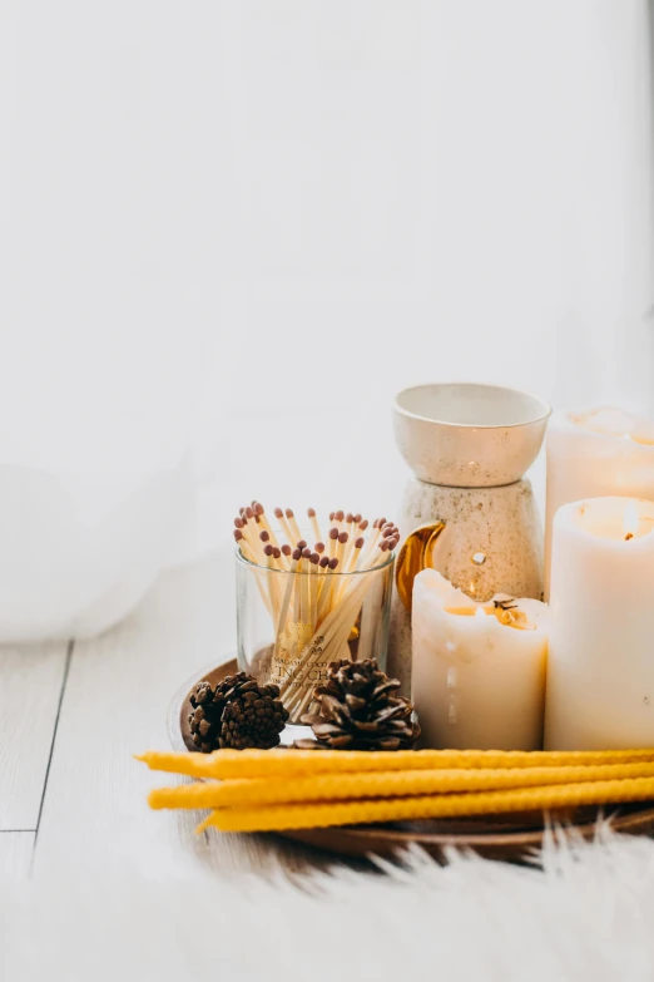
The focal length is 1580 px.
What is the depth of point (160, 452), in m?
1.014
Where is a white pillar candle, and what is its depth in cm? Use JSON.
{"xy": [477, 667], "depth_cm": 78.1}
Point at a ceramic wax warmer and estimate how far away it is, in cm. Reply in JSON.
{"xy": [466, 497], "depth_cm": 84.9}
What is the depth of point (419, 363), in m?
1.064
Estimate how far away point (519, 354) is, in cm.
106.7
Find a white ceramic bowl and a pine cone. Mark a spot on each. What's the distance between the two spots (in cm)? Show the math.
White ceramic bowl: pixel (469, 433), depth ≈ 83.1 cm
Pine cone: pixel (361, 710), depth ≈ 76.3 cm
Difference in the image plane ≈ 14.8 cm
Depth difference = 83.1 - 76.3 = 6.8 cm
Distance = √(difference in the image plane² + depth difference²) = √(14.8² + 6.8²) = 16.3 cm
